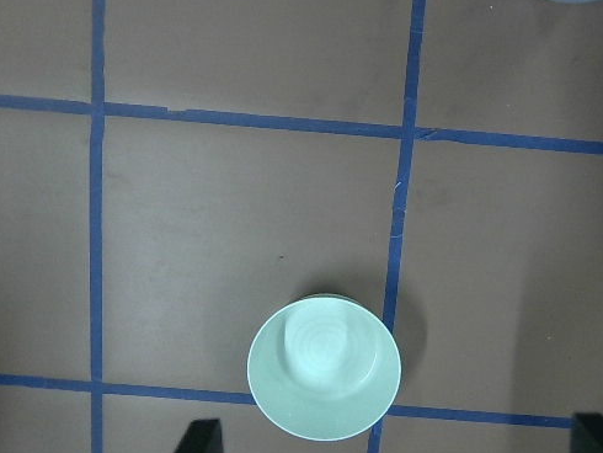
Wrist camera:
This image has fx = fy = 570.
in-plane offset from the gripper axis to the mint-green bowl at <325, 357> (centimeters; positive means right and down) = (-3.6, 8.8)
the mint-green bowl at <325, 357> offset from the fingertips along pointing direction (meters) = 0.315
